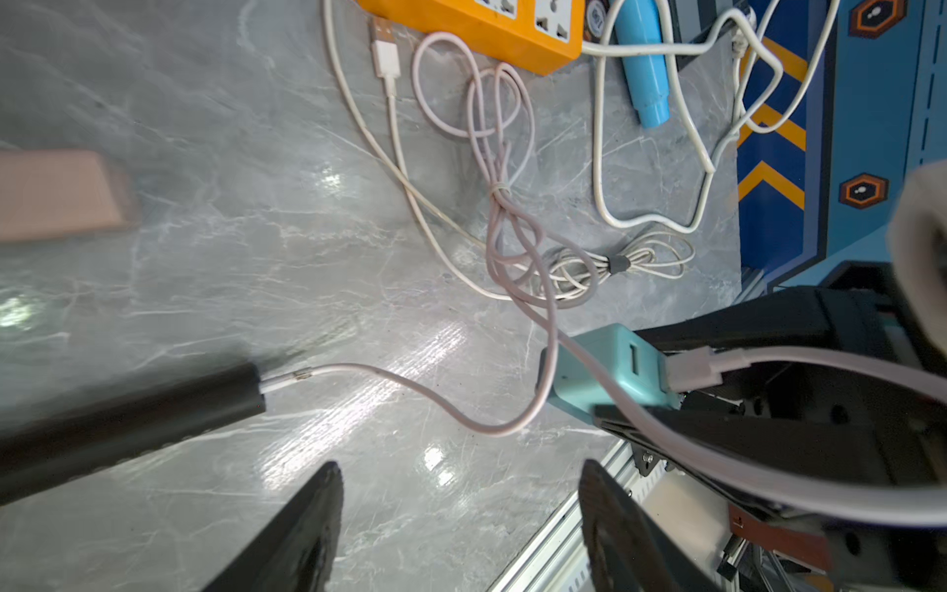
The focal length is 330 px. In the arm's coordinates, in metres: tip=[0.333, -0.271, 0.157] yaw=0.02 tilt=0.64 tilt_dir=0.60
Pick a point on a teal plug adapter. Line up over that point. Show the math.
Teal plug adapter: pixel (626, 354)
Where the gripper would land: (347, 348)
Gap right in the image: about 0.076 m
Gap up in the image: about 0.021 m
Image right, in the arm's axes = (cos(yaw), sin(yaw)) = (cos(0.02), sin(0.02)) = (1.000, 0.020)
Image up, in the arm's axes = (-sin(yaw), cos(yaw)) = (-0.020, 1.000)
Move = gap right * image right + gap up * image up = 0.076 * (1.000, 0.020) + 0.021 * (-0.020, 1.000) = (0.076, 0.023) m
Goal = tip + move = (0.333, -0.271) + (0.076, 0.023) = (0.409, -0.248) m
Length of the move = sqrt(0.076^2 + 0.023^2) = 0.079 m
Lined up before the move (within 0.02 m)? 0.079 >= 0.02, so no
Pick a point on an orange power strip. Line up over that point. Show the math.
Orange power strip: pixel (528, 33)
Where the gripper would land: (347, 348)
Gap right in the image: about 0.117 m
Gap up in the image: about 0.192 m
Image right, in the arm's axes = (cos(yaw), sin(yaw)) = (cos(0.02), sin(0.02)) = (1.000, 0.020)
Image up, in the arm's axes = (-sin(yaw), cos(yaw)) = (-0.020, 1.000)
Move = gap right * image right + gap up * image up = 0.117 * (1.000, 0.020) + 0.192 * (-0.020, 1.000) = (0.113, 0.194) m
Goal = tip + move = (0.333, -0.271) + (0.113, 0.194) = (0.446, -0.077) m
Length of the move = sqrt(0.113^2 + 0.194^2) = 0.225 m
Lined up before the move (within 0.02 m)? 0.225 >= 0.02, so no
